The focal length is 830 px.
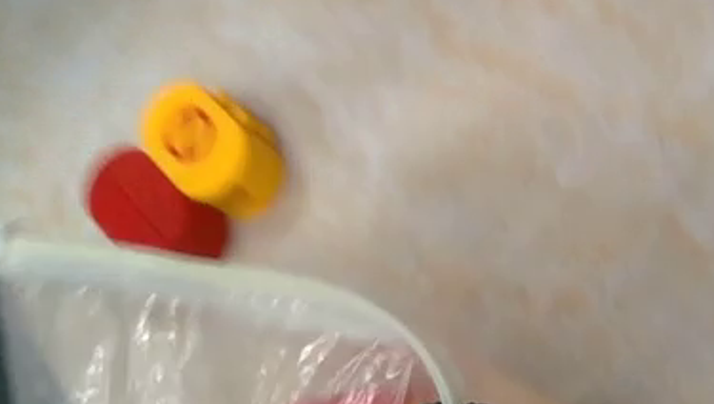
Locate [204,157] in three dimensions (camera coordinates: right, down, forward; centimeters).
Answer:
(-6.3, -1.8, 37.0)

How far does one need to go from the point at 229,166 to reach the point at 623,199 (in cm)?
16.4

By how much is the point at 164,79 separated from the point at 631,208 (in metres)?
0.245

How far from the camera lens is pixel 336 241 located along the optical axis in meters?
0.366

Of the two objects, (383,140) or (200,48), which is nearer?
(383,140)

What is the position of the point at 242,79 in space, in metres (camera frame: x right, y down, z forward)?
(-0.053, -0.057, 0.416)

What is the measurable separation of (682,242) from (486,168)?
0.087 m

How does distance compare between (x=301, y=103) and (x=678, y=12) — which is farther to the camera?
(x=301, y=103)

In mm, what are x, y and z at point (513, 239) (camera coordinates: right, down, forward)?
(63, 15, 329)

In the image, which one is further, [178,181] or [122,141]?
[122,141]

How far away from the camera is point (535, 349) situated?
310mm

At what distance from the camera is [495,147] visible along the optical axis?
34.5 cm

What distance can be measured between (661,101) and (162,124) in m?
0.215

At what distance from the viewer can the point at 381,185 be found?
1.193ft

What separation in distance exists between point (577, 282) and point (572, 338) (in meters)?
0.022

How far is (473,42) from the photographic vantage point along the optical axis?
36.5cm

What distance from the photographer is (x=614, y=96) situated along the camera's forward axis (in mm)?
329

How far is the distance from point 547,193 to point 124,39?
247mm

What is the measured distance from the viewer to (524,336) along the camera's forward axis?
1.029 ft

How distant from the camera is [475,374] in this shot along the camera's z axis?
1.043 ft

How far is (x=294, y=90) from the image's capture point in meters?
0.400

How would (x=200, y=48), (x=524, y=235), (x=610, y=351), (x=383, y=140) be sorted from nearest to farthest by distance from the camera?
(x=610, y=351)
(x=524, y=235)
(x=383, y=140)
(x=200, y=48)

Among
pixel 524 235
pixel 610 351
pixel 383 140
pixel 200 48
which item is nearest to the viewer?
pixel 610 351
